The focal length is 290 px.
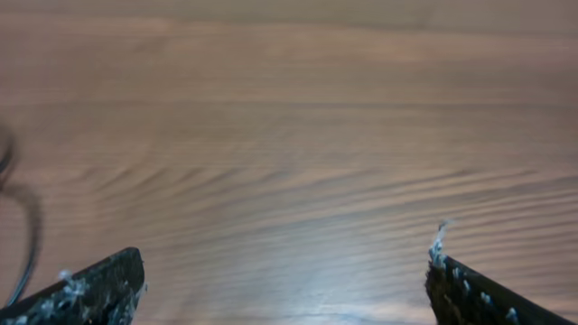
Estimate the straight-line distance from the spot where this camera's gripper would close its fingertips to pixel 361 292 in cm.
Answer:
15.5

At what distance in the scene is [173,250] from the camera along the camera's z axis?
23.2cm

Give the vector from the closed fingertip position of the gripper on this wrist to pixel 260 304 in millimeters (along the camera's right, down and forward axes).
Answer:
(-21, 70, 119)

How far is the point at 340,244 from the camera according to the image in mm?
245

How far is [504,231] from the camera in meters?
0.263

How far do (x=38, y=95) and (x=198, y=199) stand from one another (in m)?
0.226

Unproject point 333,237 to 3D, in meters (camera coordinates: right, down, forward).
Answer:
(0.037, 0.063, 0.247)

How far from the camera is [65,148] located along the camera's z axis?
0.279 meters

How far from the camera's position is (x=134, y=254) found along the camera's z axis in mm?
90

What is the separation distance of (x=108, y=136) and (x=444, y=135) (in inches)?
13.94

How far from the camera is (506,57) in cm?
42.1

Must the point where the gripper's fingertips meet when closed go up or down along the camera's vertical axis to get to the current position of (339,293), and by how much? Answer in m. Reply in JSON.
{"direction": "down", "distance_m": 0.066}

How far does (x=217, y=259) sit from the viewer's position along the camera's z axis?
0.231 meters

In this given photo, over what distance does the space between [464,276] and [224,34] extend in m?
0.409

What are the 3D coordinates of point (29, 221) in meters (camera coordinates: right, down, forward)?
(-0.212, 0.047, 0.236)

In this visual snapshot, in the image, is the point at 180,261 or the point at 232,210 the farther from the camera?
the point at 232,210

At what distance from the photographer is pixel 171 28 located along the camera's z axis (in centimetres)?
40.2

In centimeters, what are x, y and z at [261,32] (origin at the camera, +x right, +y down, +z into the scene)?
(-4.0, -18.4, 41.2)

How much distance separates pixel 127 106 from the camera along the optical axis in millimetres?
316

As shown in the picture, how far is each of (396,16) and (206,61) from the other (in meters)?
0.284

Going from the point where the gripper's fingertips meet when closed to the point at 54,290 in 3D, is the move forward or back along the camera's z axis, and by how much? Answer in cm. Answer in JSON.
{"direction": "back", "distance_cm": 3.1}

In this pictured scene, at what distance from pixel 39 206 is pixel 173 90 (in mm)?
168

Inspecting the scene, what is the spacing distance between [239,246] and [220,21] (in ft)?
1.076

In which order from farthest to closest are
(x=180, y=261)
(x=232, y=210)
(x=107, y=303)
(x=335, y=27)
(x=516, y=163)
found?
1. (x=335, y=27)
2. (x=516, y=163)
3. (x=232, y=210)
4. (x=180, y=261)
5. (x=107, y=303)

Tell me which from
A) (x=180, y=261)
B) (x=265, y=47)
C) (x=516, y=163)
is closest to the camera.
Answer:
(x=180, y=261)

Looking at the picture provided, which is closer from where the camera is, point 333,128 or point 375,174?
point 375,174

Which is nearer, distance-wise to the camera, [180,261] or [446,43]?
[180,261]
